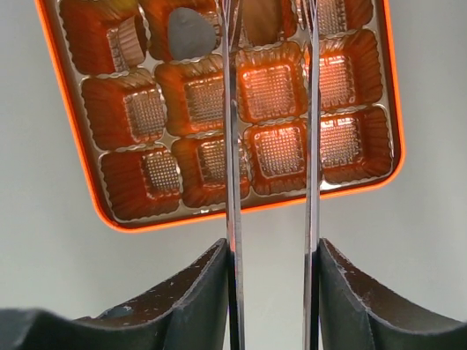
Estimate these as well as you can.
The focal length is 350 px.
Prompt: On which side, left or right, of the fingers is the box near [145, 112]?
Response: left

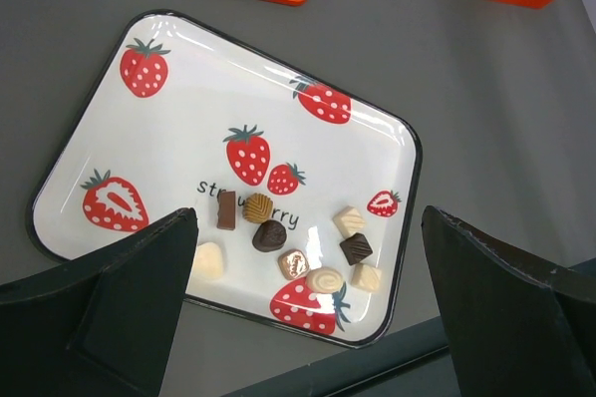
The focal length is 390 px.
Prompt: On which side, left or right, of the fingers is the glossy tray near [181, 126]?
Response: left

